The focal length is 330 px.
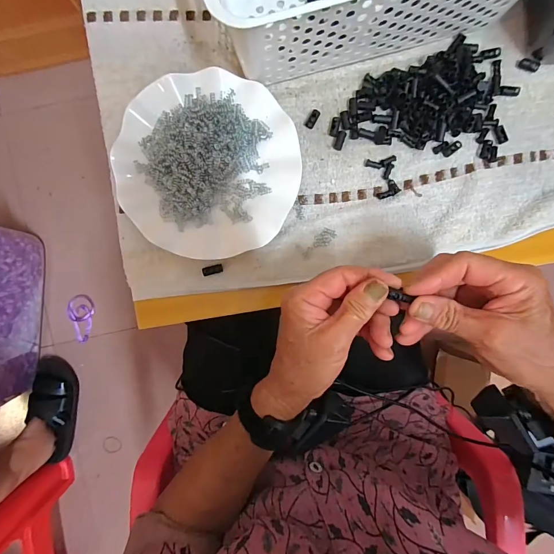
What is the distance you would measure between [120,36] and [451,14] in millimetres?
329

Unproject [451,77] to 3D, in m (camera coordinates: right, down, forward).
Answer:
(0.176, -0.201, 0.335)

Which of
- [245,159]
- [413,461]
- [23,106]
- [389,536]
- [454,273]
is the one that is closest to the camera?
[454,273]

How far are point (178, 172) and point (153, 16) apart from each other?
17.3 cm

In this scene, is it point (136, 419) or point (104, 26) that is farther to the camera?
point (136, 419)

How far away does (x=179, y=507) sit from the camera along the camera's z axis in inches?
12.30

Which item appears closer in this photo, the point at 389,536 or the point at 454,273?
the point at 454,273

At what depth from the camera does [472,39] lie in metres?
0.347

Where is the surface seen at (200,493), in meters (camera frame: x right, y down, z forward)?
(-0.070, 0.199, 0.308)

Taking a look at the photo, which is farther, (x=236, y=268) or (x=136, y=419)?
(x=136, y=419)

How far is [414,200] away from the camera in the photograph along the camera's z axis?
0.356 m

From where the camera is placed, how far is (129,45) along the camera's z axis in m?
0.352

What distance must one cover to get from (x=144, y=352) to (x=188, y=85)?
2.361 feet

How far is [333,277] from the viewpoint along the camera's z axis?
261 millimetres

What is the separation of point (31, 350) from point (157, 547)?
0.718 metres

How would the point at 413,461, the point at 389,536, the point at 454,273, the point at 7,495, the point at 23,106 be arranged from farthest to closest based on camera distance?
the point at 23,106 > the point at 7,495 > the point at 413,461 > the point at 389,536 > the point at 454,273

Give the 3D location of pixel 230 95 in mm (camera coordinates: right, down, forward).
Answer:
(-47, -185, 339)

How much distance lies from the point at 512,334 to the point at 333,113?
268 mm

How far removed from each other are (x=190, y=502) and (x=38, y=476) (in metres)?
0.692

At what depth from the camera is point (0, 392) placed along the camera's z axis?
0.748 metres

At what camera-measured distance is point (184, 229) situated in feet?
1.133

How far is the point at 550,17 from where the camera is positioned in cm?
33.6

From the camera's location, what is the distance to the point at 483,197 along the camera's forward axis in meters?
0.356
